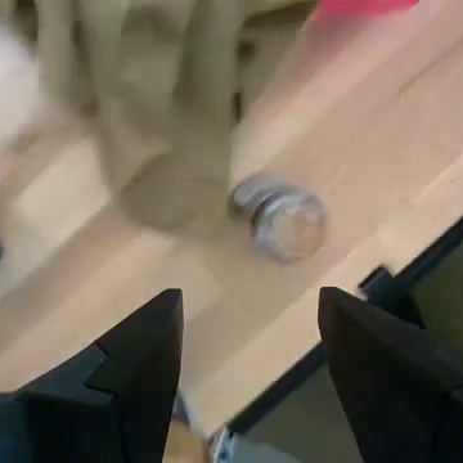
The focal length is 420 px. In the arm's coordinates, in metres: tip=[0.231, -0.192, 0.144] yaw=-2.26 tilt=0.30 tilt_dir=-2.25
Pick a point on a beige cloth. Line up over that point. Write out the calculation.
Beige cloth: pixel (147, 59)
Spot straight below the gripper: (160, 200)
Offset right in the picture ≈ -0.008 m
Offset up in the picture ≈ 0.065 m
Picture right, in the arm's axes = (cos(yaw), sin(yaw)) = (cos(-2.26), sin(-2.26)) = (-0.636, -0.772)
Picture up, in the arm's axes = (-sin(yaw), cos(yaw)) = (0.772, -0.636)
Move = offset right * picture right + offset up * picture up = -0.008 * (-0.636, -0.772) + 0.065 * (0.772, -0.636) = (0.055, -0.035) m
Target = tip + move = (0.231, -0.192) + (0.055, -0.035) = (0.286, -0.227) m
Length of the move = sqrt(0.055^2 + (-0.035)^2) = 0.065 m
Lined up before the move (within 0.02 m)? 0.065 >= 0.02, so no
